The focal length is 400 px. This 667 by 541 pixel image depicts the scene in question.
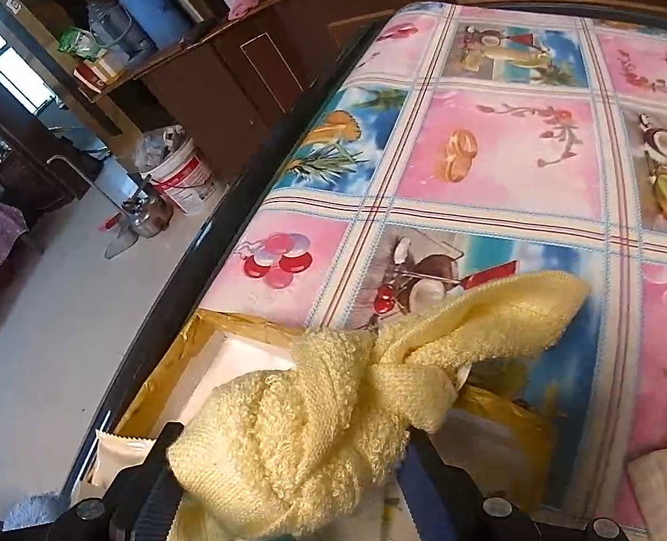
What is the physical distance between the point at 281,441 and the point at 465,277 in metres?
0.141

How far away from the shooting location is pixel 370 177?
0.266m

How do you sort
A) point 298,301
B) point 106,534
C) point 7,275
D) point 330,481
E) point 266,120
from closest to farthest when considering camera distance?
1. point 106,534
2. point 330,481
3. point 298,301
4. point 266,120
5. point 7,275

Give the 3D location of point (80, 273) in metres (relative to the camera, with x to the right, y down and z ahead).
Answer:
(-1.528, -0.026, 2.108)

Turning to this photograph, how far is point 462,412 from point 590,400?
6.6 cm

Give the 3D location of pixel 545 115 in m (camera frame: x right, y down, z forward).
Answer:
(0.154, -0.116, 0.246)

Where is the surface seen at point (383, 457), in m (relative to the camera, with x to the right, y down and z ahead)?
(0.014, 0.047, 0.095)

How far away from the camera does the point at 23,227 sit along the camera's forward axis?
266.8 centimetres

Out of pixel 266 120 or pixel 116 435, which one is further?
pixel 266 120

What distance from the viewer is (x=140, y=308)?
5.270 ft

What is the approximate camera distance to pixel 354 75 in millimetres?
345

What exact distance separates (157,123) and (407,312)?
1.914m

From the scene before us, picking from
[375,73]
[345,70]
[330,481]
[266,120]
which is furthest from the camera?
[266,120]

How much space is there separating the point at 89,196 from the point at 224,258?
3.270 metres

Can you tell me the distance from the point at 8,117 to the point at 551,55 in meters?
3.656

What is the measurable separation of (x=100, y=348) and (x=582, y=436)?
6.124 feet

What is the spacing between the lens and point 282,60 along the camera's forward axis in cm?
124.1

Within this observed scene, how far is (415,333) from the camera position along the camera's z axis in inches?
4.19

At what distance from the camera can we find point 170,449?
9.2 centimetres

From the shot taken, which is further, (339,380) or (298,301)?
(298,301)

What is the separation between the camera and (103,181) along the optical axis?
9.277 ft

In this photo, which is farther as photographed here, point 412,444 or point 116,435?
point 116,435

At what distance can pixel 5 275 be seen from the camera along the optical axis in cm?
273.4
